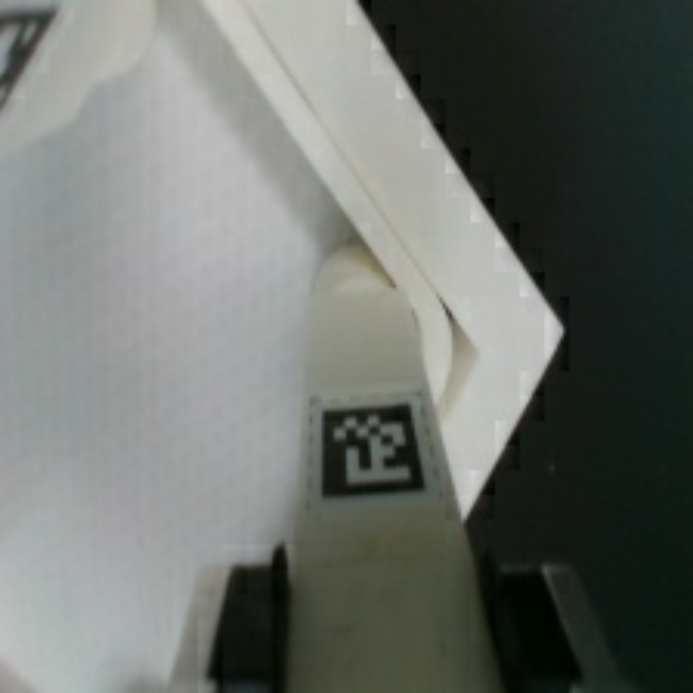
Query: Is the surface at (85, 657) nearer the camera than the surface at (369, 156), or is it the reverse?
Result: The surface at (369, 156)
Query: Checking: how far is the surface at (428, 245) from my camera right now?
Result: 15.0 cm
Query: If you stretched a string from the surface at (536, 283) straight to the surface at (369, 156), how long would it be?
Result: 8.0 cm
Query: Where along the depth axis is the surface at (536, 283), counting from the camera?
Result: 18.6 cm
